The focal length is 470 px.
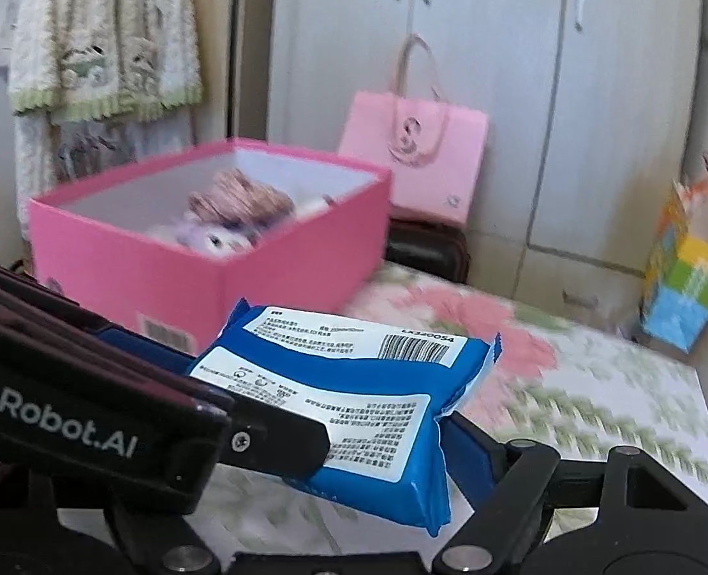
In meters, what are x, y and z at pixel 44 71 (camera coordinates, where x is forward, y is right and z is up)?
(0.838, -0.697, 0.511)

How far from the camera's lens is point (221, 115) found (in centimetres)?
134.1

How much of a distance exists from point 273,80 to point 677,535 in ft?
4.106

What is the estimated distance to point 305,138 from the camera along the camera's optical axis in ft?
3.852

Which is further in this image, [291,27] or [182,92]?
[182,92]

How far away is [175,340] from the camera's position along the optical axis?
0.902 ft

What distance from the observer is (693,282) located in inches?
24.52

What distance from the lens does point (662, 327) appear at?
69.4 centimetres

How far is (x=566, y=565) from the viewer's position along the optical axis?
0.161 ft

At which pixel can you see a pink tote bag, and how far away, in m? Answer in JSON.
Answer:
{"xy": [414, 156], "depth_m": 0.998}

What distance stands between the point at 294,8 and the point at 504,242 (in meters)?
0.788

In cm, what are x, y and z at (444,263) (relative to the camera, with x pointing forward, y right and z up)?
(97.6, 18.7, 5.0)

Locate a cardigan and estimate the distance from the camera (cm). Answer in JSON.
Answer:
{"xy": [101, 29], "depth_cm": 92.7}

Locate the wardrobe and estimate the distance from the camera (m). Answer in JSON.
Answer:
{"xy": [478, 22], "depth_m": 0.942}

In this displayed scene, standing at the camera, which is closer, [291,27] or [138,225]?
[138,225]

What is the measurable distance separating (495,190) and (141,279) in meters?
0.978

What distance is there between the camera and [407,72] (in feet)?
3.412

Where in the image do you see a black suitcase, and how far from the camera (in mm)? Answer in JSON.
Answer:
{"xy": [427, 252], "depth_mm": 980}

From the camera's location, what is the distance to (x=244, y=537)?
20.9cm

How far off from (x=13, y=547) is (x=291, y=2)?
49.16 inches

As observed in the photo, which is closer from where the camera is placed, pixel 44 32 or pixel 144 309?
pixel 144 309
